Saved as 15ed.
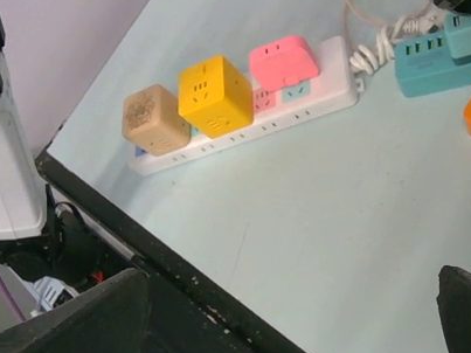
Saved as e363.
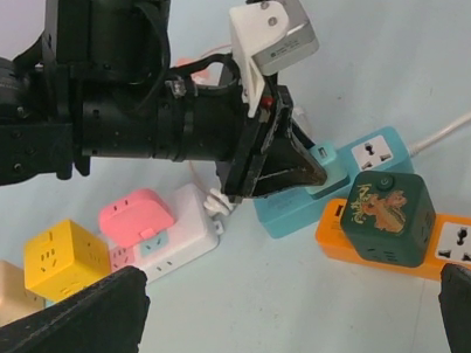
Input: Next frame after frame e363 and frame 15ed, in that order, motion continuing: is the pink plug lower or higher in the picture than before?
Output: higher
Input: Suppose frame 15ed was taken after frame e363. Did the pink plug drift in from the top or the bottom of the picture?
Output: the bottom
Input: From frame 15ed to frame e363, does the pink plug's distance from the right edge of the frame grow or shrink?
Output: grow
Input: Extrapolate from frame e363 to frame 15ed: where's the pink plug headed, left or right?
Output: right
